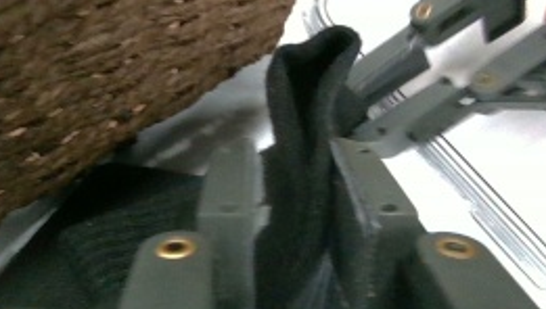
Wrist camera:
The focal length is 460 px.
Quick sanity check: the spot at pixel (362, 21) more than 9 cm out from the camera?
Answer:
yes
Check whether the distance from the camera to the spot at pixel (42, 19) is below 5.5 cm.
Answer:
no
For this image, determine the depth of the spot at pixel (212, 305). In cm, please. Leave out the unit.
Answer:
6.1
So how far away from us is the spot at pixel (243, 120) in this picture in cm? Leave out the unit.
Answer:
18.5
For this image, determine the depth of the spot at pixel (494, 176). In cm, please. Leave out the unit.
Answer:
20.5
